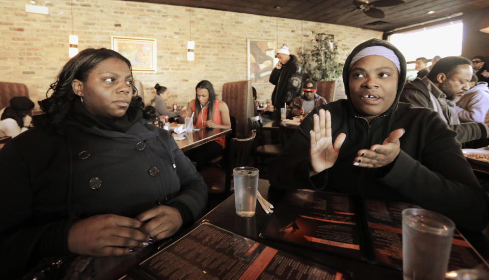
distance to the woman in red top at 207,119 minus distance to the surface at 68,134: 2005 mm
front-most of the glass of water at 245,190, the black scarf: the glass of water
the white headband at 377,52 depth: 1061 mm
the surface at 451,192 distance from viewpoint: 837 mm
Distance (the woman in red top at 207,119, the glass of water at 245,190): 2176 mm
